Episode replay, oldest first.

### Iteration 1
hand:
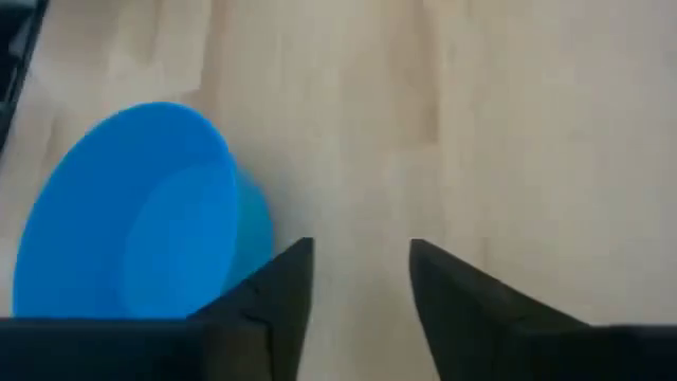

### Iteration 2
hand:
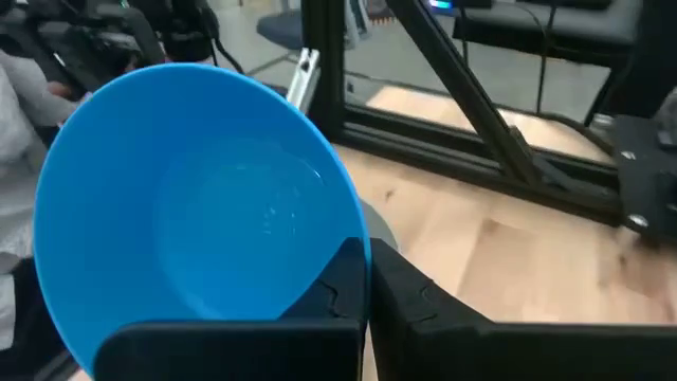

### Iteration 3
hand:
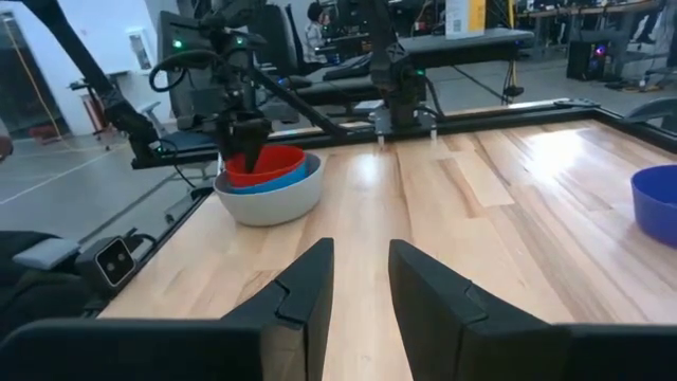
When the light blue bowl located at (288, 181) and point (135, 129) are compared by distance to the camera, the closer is the light blue bowl located at (288, 181).
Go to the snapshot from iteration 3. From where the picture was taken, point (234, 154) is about 20.0 inches away.
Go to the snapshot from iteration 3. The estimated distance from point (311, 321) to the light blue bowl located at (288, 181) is 16.1 inches.
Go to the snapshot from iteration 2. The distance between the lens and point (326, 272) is 3.1 inches.
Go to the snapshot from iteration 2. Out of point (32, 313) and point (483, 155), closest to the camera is point (32, 313).
